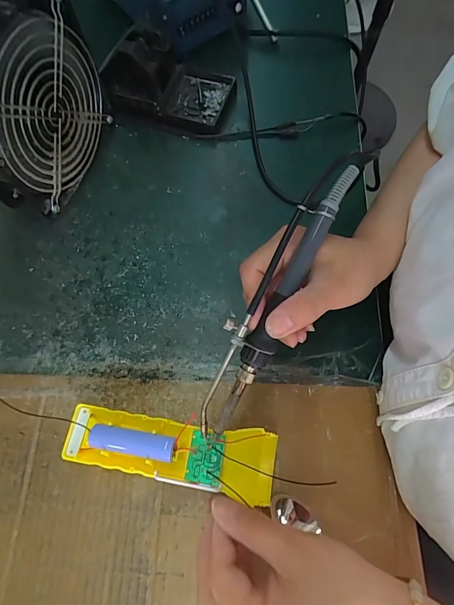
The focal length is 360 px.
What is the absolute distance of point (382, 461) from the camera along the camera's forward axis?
0.285 metres

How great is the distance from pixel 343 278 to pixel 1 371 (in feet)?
0.954

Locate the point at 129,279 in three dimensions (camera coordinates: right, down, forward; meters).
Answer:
(-0.092, -0.022, 0.340)

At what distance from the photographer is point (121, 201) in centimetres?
36.2

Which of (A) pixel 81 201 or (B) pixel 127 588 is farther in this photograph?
(A) pixel 81 201

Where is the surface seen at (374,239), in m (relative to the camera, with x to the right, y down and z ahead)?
(0.111, -0.047, 0.271)

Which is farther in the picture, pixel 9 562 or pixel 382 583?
pixel 9 562

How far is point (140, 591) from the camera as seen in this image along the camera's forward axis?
0.845 ft

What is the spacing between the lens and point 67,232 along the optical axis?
35.1 cm

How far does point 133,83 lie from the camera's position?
13.66 inches

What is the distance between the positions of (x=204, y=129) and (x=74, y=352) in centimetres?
25.5

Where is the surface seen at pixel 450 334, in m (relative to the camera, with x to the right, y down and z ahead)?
(0.125, 0.018, 0.201)

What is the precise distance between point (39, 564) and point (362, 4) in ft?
3.374

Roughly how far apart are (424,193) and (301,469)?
0.733ft

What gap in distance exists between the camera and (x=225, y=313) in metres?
0.333

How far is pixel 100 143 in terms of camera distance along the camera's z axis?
36.7 centimetres

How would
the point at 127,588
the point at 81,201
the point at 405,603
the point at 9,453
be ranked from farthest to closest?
the point at 81,201 → the point at 9,453 → the point at 127,588 → the point at 405,603

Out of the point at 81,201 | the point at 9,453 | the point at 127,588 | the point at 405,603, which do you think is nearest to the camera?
the point at 405,603

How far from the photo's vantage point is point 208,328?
0.329m

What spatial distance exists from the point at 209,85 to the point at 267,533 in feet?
1.306

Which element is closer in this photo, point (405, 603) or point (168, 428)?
point (405, 603)

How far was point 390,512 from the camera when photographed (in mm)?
272

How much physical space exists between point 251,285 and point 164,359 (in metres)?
0.123
